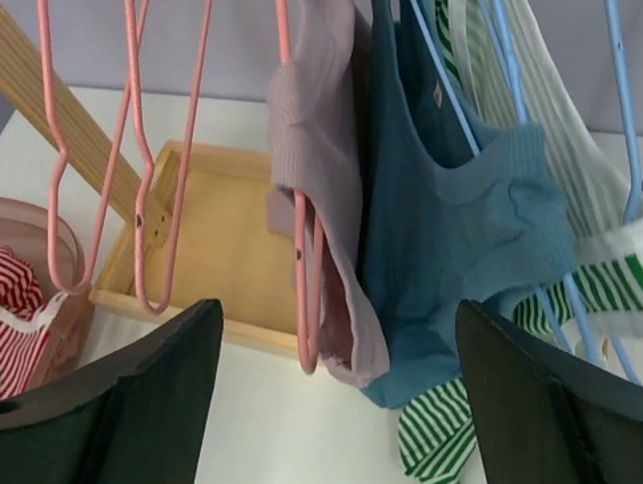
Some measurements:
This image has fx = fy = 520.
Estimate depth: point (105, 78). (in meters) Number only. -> 0.834
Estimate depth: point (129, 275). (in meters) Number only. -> 0.667
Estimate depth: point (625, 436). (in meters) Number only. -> 0.060
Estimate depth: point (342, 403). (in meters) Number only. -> 0.572
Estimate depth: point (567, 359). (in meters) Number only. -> 0.096
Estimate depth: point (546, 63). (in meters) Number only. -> 0.254
